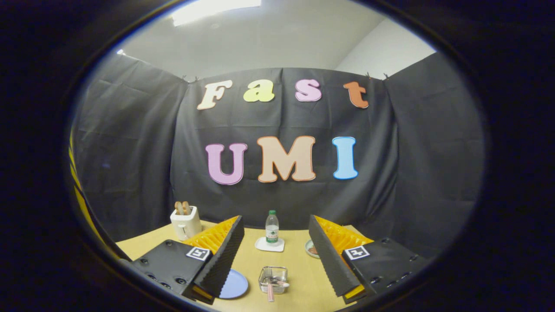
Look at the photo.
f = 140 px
Question: What is the distance between the camera and the spot at pixel (377, 152)?
Answer: The spot at pixel (377, 152) is at a depth of 79.0 centimeters.

Question: What depth does the camera see the spot at pixel (390, 198) at?
Answer: From the lens, the spot at pixel (390, 198) is about 75.2 centimeters away.

Question: What's the additional depth of the spot at pixel (220, 70) compared with the spot at pixel (314, 98)?
Answer: The extra depth of the spot at pixel (220, 70) over the spot at pixel (314, 98) is 27.5 centimeters.

Question: Camera distance of the spot at pixel (308, 205)?
Answer: The camera sees the spot at pixel (308, 205) at a depth of 84.4 centimeters.

Question: If you stretched a string from the spot at pixel (377, 152) straight to the spot at pixel (308, 205), how long would it be?
Answer: The straight-line distance between the spot at pixel (377, 152) and the spot at pixel (308, 205) is 61.3 centimeters.

